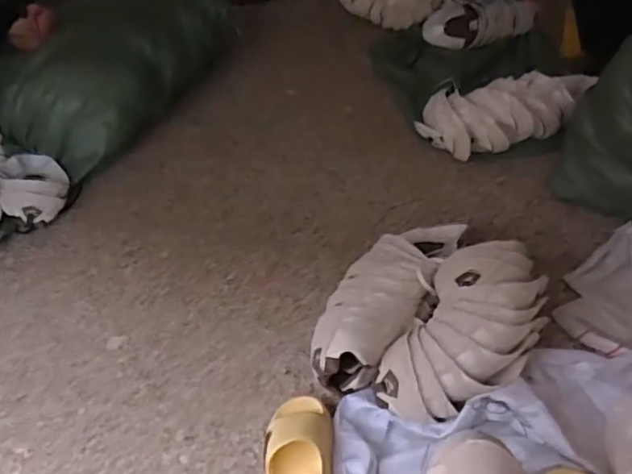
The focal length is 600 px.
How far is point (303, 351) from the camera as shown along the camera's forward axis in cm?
110.5

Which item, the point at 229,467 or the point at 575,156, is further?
the point at 575,156

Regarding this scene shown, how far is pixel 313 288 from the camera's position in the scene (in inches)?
47.65

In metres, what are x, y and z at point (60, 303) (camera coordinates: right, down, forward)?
(-0.551, 0.144, 1.299)

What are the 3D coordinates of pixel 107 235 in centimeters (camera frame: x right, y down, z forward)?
(-49.7, -0.3, 143.5)

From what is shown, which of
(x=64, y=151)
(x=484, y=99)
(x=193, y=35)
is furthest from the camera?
(x=193, y=35)

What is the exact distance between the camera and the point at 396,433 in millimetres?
949

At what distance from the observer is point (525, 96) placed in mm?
1422

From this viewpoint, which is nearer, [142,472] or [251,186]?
[142,472]

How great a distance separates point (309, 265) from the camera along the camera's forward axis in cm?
126.7

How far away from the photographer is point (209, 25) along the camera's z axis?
1875mm

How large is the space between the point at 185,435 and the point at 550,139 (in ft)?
3.42

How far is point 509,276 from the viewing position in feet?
3.14

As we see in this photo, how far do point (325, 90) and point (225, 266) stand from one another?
733mm

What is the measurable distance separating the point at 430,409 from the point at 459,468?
48.9 centimetres

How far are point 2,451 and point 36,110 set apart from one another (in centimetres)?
87.5

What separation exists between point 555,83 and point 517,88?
9.2cm

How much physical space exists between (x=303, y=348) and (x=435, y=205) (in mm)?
491

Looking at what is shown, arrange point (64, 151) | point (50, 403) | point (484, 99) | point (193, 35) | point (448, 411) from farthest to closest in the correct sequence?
point (193, 35) > point (64, 151) > point (484, 99) > point (50, 403) > point (448, 411)

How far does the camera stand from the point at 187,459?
3.212 feet

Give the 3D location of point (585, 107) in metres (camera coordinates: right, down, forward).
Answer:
(0.539, -0.259, 1.203)

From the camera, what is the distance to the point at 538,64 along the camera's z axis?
1.74m

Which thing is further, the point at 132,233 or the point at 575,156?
the point at 132,233
